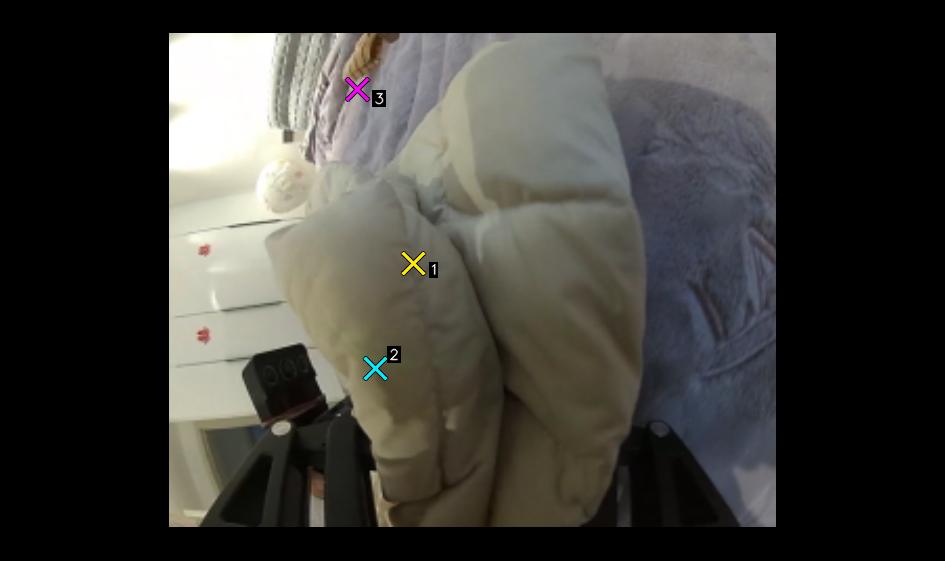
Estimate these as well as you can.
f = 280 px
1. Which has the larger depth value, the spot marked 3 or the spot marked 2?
the spot marked 3
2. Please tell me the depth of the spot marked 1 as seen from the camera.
6.4 cm
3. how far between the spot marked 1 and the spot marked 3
79.5 cm
